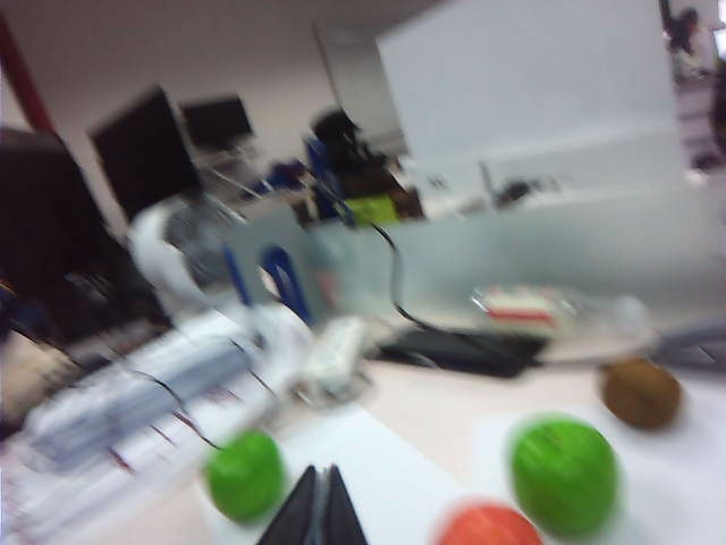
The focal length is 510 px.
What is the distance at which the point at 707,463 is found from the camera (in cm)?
40.1

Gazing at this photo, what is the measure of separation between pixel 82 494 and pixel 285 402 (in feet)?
0.85

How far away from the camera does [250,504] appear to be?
19.46 inches

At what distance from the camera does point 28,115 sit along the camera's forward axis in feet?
9.54

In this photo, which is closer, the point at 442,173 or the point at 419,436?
the point at 419,436

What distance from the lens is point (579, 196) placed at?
0.62m

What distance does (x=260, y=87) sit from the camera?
3.89 meters

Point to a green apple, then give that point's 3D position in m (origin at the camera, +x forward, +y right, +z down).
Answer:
(246, 475), at (0.489, -0.116, 0.193)

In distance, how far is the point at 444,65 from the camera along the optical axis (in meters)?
0.88

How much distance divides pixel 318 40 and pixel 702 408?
428.8 cm

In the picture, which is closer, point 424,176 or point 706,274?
point 706,274

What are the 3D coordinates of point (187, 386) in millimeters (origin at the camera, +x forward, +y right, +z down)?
(752, -264, 168)

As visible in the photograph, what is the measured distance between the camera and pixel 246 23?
12.442ft

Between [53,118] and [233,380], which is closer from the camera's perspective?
[233,380]

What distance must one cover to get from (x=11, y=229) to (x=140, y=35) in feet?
9.15

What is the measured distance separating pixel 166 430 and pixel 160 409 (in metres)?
0.05

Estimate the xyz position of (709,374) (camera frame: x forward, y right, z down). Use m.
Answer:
(0.498, 0.327, 0.099)

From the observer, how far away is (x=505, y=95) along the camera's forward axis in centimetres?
80.7
